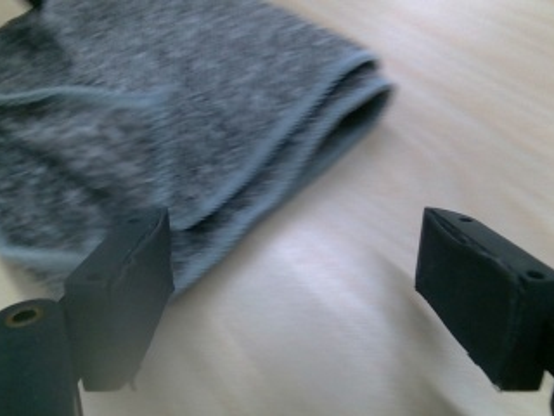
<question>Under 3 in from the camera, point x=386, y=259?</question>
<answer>no</answer>
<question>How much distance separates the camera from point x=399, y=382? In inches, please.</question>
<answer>around 4.1 in</answer>
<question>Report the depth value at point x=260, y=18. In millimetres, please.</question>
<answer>around 158 mm</answer>
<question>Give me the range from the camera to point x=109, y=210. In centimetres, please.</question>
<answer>around 10.9 cm</answer>
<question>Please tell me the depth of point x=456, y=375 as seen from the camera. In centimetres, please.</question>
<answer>around 10.4 cm</answer>
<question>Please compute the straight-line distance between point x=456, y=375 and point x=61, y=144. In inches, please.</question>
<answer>around 5.6 in</answer>
